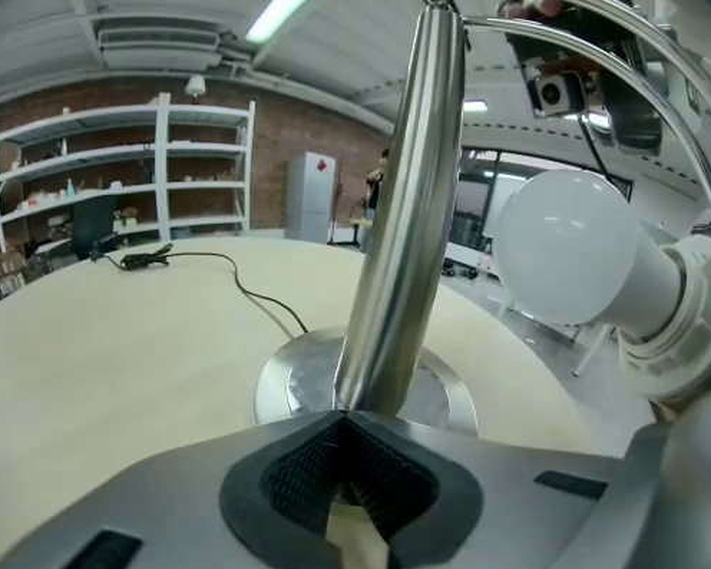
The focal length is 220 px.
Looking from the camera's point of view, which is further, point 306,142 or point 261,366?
point 306,142

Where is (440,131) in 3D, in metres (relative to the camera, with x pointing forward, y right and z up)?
(0.107, 0.048, 0.087)

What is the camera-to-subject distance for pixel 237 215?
2636 millimetres

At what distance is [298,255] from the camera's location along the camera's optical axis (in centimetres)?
50.0

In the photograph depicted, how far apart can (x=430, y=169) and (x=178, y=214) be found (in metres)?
3.317

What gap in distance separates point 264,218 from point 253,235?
1.064 feet

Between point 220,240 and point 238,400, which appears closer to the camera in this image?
point 238,400

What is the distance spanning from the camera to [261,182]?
2947mm

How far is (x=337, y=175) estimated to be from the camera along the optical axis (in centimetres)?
378.4

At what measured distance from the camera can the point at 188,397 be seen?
0.376 feet

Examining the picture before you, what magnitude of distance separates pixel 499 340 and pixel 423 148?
252 millimetres

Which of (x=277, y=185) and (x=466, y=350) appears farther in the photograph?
(x=277, y=185)

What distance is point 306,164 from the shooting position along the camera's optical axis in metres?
2.719

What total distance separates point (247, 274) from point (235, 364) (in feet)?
0.759

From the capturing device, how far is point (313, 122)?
3.074 meters

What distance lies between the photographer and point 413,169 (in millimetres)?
105

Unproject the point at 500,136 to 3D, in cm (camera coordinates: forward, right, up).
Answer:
(335.9, 278.9, 287.7)

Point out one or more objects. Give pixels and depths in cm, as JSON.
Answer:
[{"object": "lamp pole", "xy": [404, 199], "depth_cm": 10.3}]
